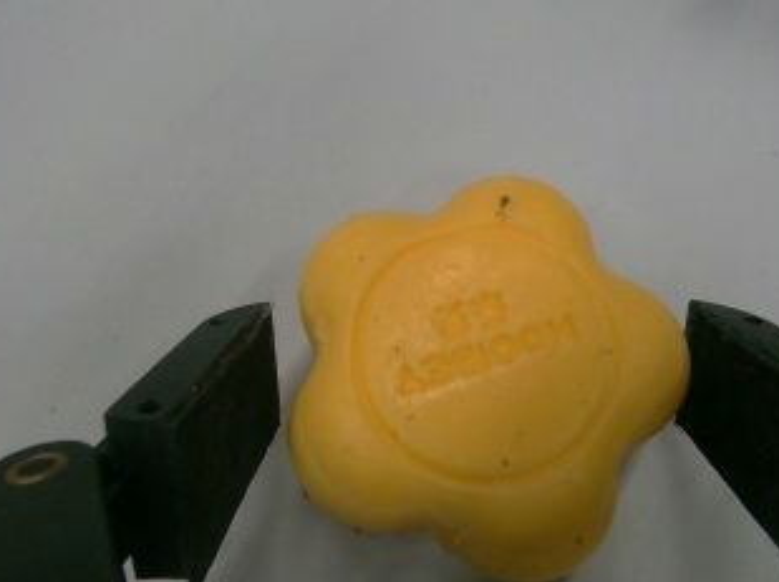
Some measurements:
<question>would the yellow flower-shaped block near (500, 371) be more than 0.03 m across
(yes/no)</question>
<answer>Yes</answer>
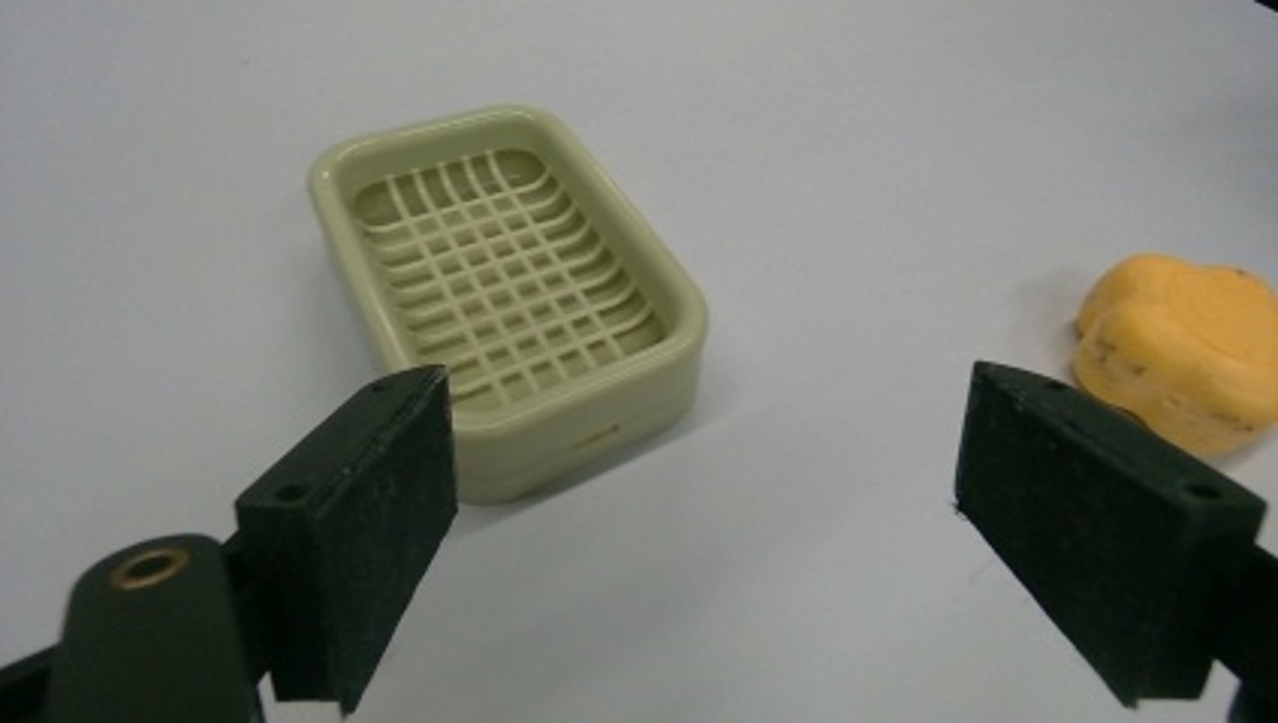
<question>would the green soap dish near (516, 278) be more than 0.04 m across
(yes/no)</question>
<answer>Yes</answer>
